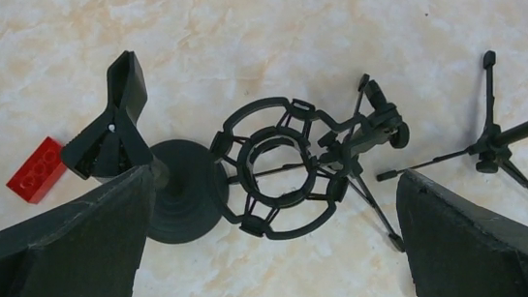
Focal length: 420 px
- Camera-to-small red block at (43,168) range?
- Roughly 43.2 cm
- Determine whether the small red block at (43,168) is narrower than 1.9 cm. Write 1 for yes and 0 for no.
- 0
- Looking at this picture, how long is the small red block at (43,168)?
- Roughly 6.3 cm
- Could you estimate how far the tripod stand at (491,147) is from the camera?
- Roughly 43.5 cm
